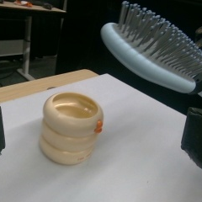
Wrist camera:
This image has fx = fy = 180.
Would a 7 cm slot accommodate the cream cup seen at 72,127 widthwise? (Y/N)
N.
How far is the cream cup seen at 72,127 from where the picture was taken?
27.2 cm.
